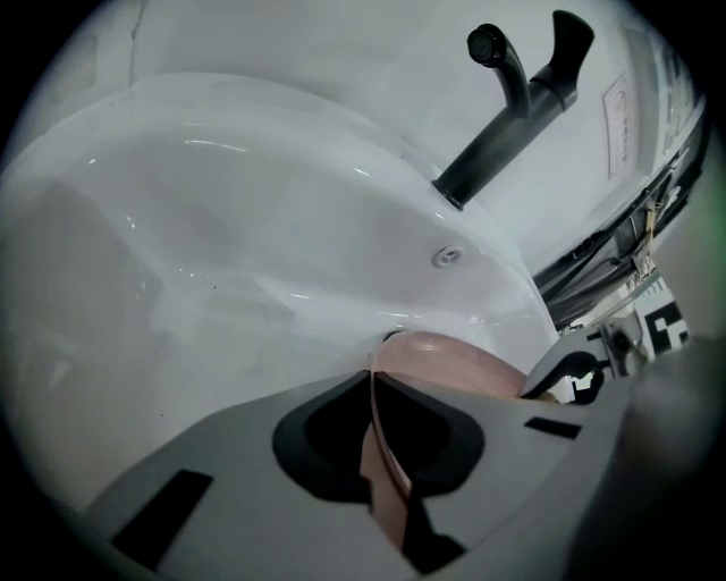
Prompt: depth of the point at (382,297)
[1] 0.390m [2] 0.187m
Response: 2

Prompt: I want the one farther from the camera, the point at (336,257) or the point at (404,347).
[1] the point at (336,257) [2] the point at (404,347)
Response: 2

Prompt: What's farther from the viewpoint: the point at (448,361) or the point at (454,299)?
[1] the point at (454,299) [2] the point at (448,361)
Response: 1

Prompt: Give me the range from the camera to the point at (492,183).
[1] 0.123m [2] 0.212m
Response: 2

Prompt: Give the 3D distance separating the point at (361,283) and the point at (404,347).
[1] 0.145m [2] 0.039m [3] 0.075m [4] 0.279m
Response: 3

Prompt: depth from camera for the point at (361,283)
[1] 0.047m [2] 0.163m [3] 0.087m [4] 0.025m
Response: 2

Prompt: What's the distance between the point at (336,257) and the point at (454,299)?
[1] 0.291m [2] 0.107m [3] 0.177m [4] 0.065m
Response: 3

Prompt: Say how far the point at (448,361) is from the point at (382,297).
[1] 0.023m [2] 0.011m [3] 0.103m [4] 0.049m
Response: 3

